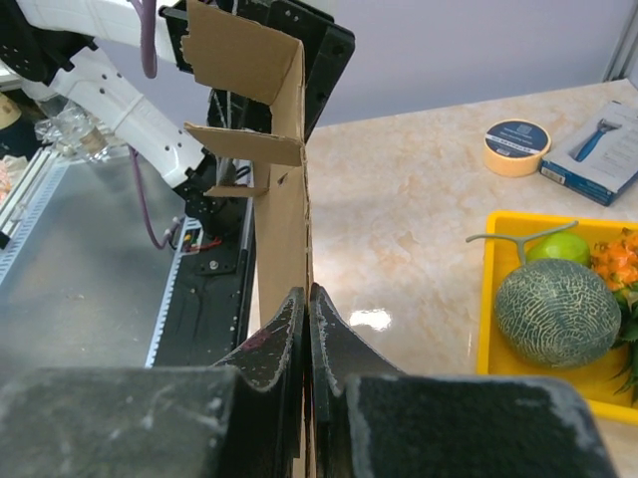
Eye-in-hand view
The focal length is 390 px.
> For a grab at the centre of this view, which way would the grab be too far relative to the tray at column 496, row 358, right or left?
left
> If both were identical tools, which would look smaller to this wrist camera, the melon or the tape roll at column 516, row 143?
the tape roll
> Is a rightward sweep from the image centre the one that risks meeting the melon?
yes
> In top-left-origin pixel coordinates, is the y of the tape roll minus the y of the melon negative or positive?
negative
